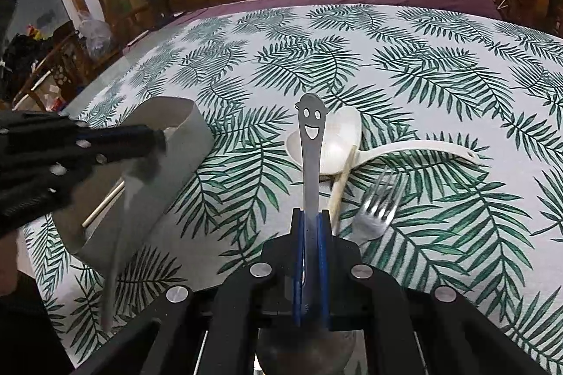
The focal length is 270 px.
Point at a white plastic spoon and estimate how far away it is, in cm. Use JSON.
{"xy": [344, 126], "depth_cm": 24.9}
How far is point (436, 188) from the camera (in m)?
0.204
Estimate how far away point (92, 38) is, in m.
1.313
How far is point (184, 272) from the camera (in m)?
0.190
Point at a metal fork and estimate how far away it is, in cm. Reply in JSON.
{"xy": [373, 219], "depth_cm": 19.7}
